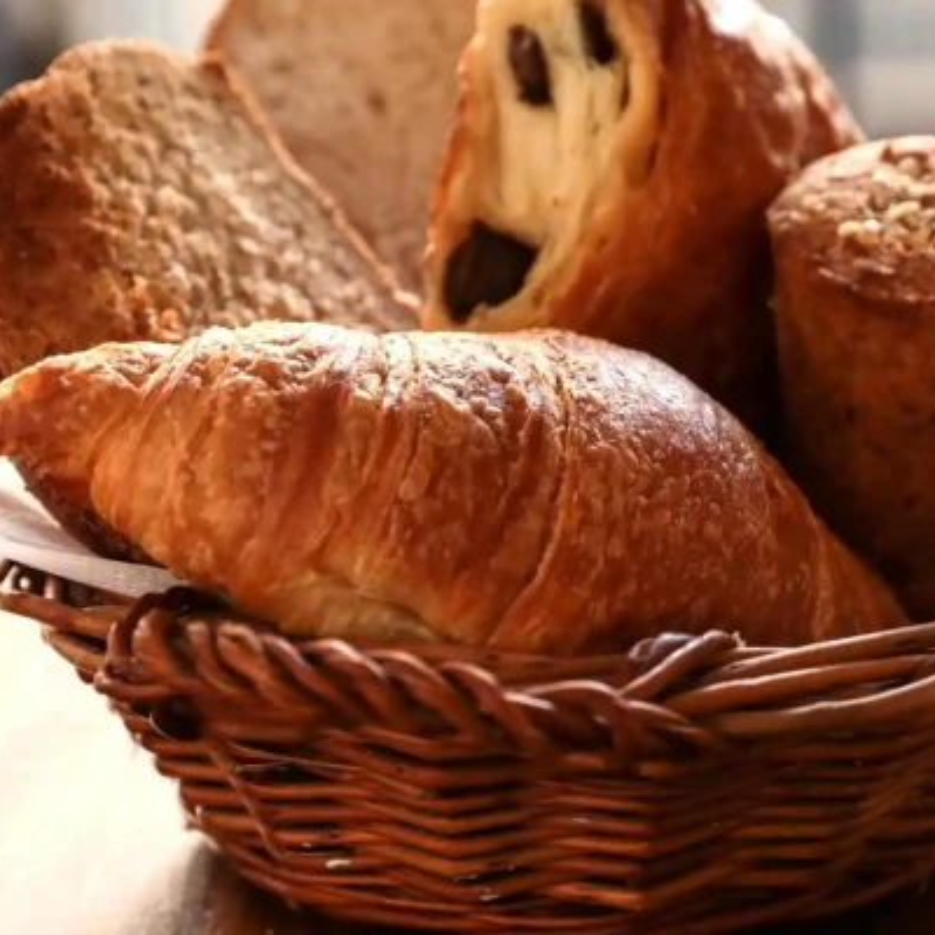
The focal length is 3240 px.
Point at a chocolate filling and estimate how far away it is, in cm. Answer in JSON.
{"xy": [485, 272], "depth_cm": 60.2}
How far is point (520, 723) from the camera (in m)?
0.474
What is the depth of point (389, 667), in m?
0.479
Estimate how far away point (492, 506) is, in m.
0.500
